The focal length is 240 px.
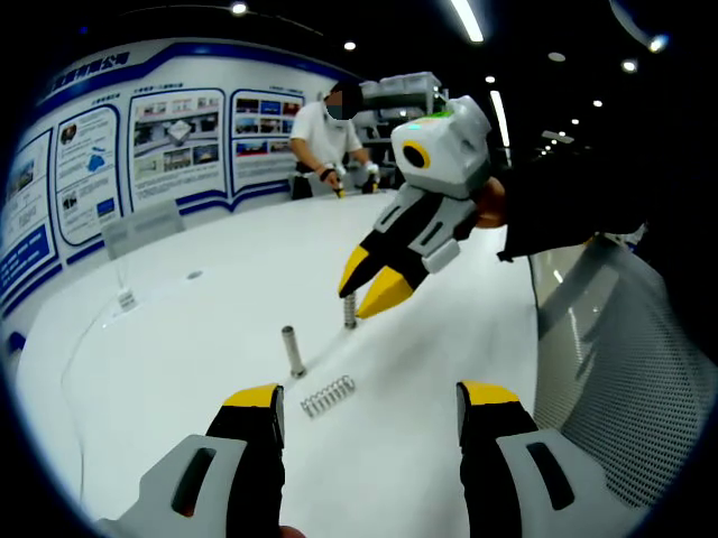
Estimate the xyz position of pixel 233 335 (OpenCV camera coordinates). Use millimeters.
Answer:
(-169, 77, 263)

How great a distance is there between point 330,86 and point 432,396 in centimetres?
340.2

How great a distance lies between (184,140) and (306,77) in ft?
5.34

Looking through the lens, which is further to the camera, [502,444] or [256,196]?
[256,196]

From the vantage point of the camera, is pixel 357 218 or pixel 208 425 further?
pixel 357 218

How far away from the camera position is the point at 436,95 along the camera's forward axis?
1.89 m

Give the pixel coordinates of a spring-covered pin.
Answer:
[350, 309]

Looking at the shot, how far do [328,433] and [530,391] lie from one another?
203 mm

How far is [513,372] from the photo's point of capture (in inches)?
8.30

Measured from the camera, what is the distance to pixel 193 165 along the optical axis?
149.6 centimetres

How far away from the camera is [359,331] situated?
286mm

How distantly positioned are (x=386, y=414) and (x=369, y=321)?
138 mm

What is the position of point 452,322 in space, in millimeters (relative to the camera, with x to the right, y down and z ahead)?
(115, 63, 300)

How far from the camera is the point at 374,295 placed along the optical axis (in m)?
0.19

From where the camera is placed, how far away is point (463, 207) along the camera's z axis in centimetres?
17.5

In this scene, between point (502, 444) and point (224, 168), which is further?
point (224, 168)

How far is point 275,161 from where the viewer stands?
2.21 m

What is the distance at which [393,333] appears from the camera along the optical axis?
28.2 cm
